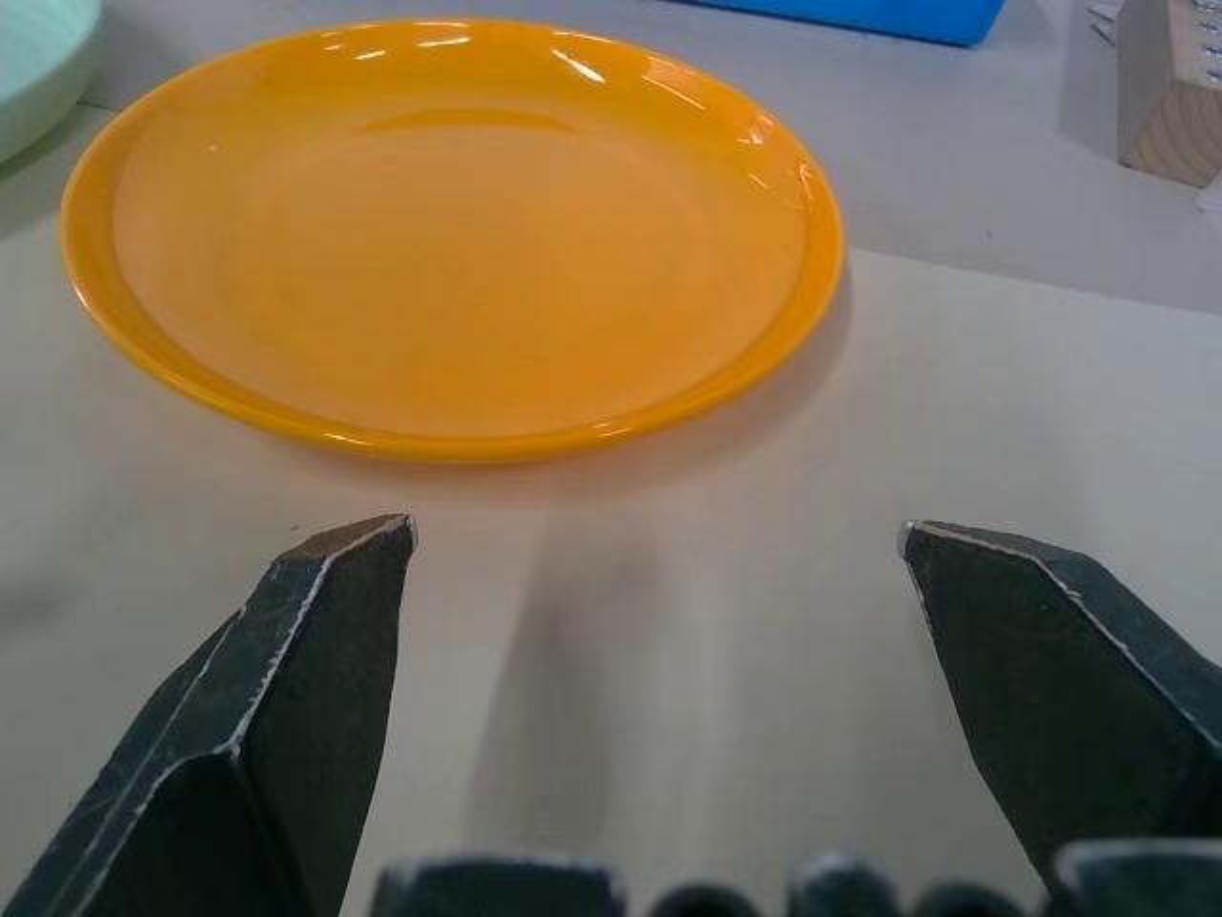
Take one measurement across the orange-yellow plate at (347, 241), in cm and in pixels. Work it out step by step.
Real size: about 18.4 cm
Edges: (62, 241), (844, 241)
Apparent size = 844 - 62 = 782 px
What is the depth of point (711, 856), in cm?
11.4
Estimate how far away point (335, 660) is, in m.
0.072
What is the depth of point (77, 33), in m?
0.237
